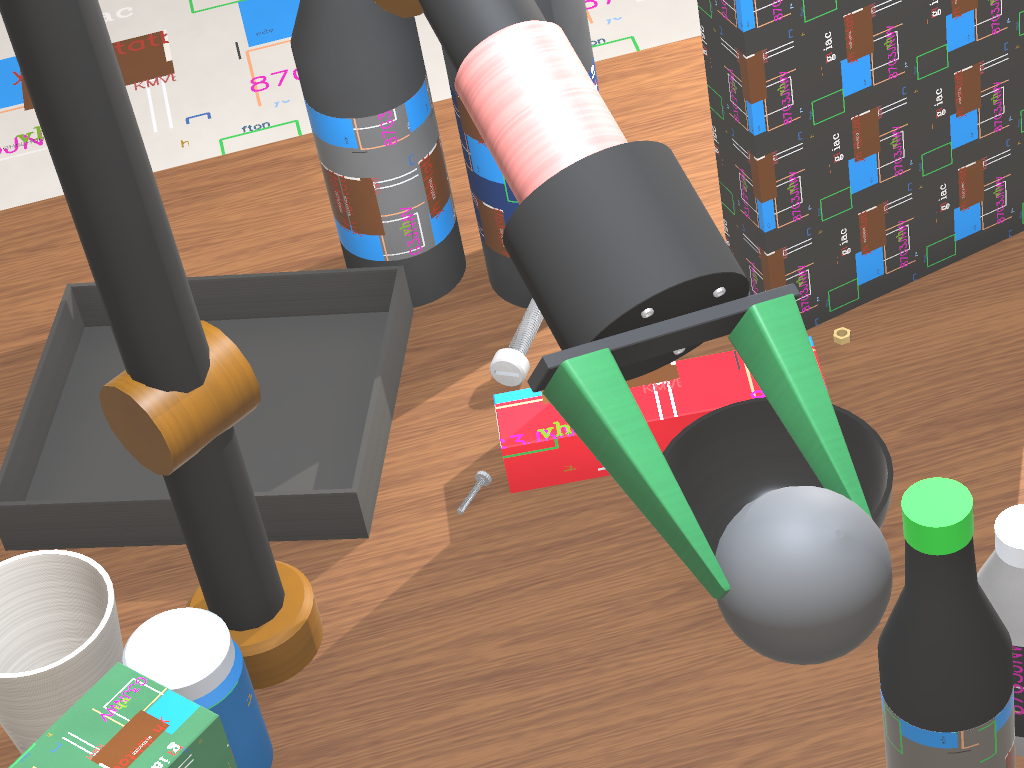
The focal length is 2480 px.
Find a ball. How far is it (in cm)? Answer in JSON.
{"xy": [804, 575], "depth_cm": 89.3}
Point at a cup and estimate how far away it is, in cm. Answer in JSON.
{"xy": [49, 630], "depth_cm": 134.1}
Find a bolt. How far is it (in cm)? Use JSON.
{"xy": [513, 357], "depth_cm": 149.1}
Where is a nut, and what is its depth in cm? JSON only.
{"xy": [843, 333], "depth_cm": 149.2}
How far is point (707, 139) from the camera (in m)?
1.660
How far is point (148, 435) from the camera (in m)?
1.230
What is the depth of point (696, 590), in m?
1.356
